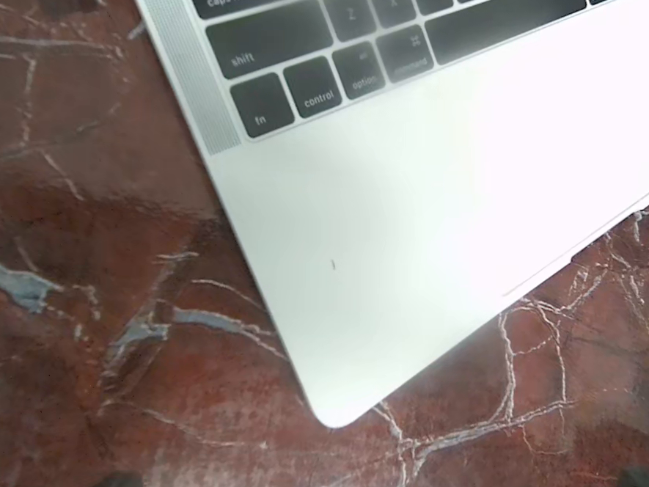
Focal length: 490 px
Find the depth of the point at 163,405. Spell it out.
Answer:
sixteen centimetres
What's farther from the viewpoint: the point at 463,372 or the point at 60,387?
Answer:
the point at 463,372
The point at 127,331: more than 7 centimetres from the lens or not? Yes or no?
Answer:
yes
Quick one: depth of the point at 387,15? Spell it out.
Answer:
eighteen centimetres
Please report the distance between the lens and the point at 313,19. Spell it out.
Answer:
seventeen centimetres
How far is the point at 547,356 from where the picture was taken? Spell it out.
Answer:
twenty-one centimetres
Give the 3D distance separating the point at 547,356 and the point at 163,405. Spell it out.
Answer:
fifteen centimetres
